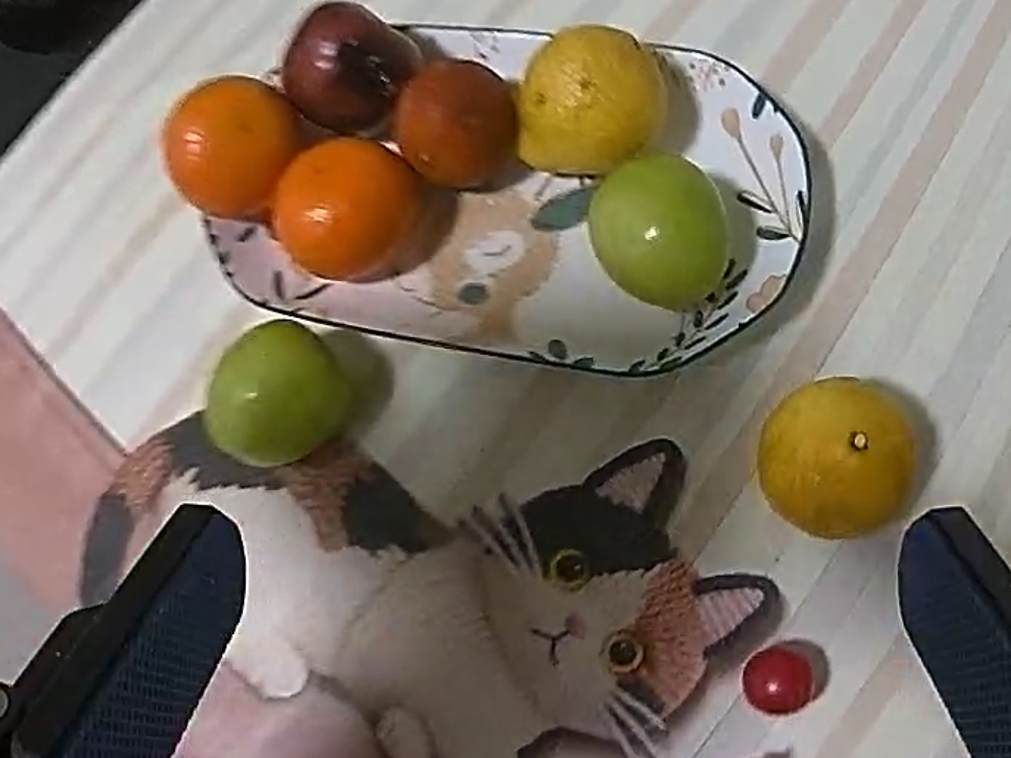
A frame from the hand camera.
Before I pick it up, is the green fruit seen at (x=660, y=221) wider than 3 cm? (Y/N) Y
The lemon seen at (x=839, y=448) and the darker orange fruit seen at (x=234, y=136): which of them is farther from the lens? the darker orange fruit
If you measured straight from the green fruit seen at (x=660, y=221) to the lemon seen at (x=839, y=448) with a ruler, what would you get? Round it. 11 cm
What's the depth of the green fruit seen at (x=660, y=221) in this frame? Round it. 34 cm
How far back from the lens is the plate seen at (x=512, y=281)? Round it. 39 cm
